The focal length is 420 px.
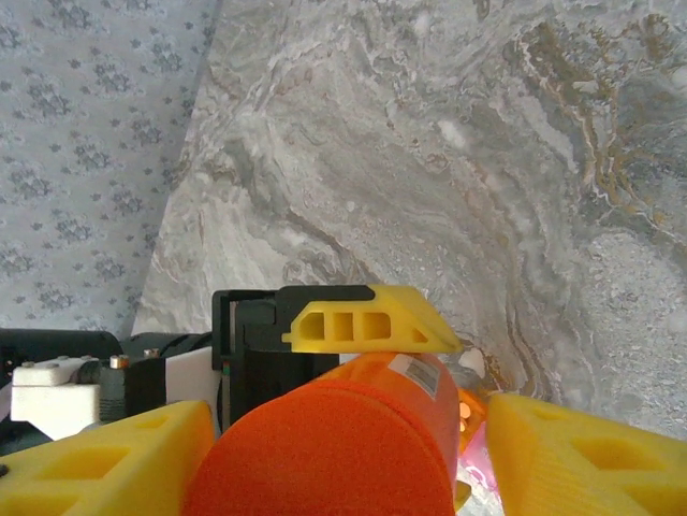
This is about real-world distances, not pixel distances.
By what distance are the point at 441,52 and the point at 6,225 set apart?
0.604 m

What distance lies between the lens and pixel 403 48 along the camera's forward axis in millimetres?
379

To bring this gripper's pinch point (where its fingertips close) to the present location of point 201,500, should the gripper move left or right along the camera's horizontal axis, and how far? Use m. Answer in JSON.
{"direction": "left", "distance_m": 0.028}

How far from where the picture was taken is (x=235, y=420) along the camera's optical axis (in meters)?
0.169

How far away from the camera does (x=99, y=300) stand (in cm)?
69.8

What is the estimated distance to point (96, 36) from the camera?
22.14 inches

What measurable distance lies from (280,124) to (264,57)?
102 millimetres

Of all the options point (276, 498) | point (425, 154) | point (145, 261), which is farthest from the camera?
point (145, 261)

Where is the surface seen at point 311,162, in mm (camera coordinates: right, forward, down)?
(-35, 442, -101)

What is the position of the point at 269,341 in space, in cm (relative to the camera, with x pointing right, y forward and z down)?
(-2.9, 16.4, 3.2)

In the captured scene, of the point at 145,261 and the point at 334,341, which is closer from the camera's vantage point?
the point at 334,341

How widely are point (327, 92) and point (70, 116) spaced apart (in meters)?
0.390

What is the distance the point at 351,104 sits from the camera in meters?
0.413

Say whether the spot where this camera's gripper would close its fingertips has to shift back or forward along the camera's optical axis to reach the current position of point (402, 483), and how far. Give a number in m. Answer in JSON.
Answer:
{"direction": "back", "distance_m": 0.019}

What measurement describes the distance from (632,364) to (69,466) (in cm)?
28.1

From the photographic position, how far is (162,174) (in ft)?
2.274

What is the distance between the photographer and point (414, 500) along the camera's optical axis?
0.073 m

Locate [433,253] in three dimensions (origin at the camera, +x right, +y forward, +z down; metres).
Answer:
(0.071, 0.340, -0.004)

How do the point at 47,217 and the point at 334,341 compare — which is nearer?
the point at 334,341

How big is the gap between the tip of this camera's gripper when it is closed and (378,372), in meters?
0.025

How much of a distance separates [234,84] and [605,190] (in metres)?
0.466

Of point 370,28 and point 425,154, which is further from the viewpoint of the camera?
point 370,28

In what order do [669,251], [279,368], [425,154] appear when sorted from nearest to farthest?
[279,368] → [669,251] → [425,154]

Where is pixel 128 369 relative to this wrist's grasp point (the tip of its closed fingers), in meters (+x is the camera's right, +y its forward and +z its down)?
(-0.066, 0.031, -0.002)

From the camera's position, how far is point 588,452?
70mm

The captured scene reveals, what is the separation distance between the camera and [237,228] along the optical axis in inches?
20.38

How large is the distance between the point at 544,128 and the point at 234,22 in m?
0.465
